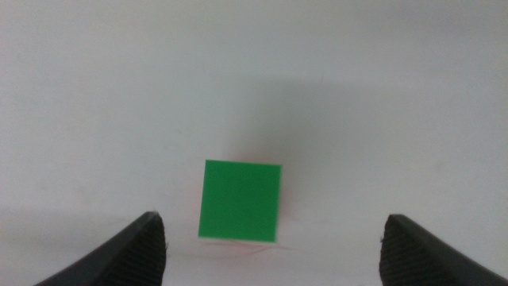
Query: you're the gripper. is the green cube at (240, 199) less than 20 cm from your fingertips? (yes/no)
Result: Yes
